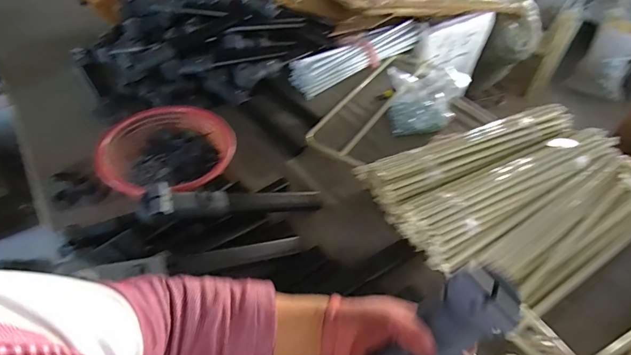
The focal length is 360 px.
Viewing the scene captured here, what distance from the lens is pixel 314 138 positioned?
3.463 feet

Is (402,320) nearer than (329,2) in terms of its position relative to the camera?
Yes

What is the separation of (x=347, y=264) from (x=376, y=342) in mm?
413

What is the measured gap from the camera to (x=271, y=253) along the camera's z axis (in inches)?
29.56

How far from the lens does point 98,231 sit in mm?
715

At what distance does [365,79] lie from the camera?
51.61 inches

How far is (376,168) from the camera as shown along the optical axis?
34.36 inches

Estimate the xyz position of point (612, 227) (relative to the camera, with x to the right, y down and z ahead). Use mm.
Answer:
(694, 117, 857)

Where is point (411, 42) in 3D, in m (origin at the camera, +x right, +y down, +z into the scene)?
(0.390, -0.552, 1.469)

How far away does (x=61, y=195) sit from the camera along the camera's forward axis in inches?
33.30

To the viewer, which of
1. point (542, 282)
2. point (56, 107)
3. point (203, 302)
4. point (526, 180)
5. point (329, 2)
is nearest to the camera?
point (203, 302)

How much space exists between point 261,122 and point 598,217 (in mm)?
894

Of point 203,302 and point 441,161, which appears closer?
point 203,302

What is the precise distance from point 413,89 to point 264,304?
3.312ft

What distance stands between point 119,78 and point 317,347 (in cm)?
102.4

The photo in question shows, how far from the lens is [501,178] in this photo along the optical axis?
0.88 metres

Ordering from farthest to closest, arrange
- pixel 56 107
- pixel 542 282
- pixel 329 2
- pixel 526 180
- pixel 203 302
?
pixel 329 2 > pixel 56 107 > pixel 526 180 > pixel 542 282 > pixel 203 302

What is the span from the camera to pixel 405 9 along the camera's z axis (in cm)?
147.0

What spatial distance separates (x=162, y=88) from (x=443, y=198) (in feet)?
2.83

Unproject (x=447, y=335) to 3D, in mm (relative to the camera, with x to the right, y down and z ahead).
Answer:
(128, 155, 355)

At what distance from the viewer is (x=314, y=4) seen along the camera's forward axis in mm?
1441

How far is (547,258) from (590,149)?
39.2 cm

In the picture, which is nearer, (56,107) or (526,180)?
(526,180)
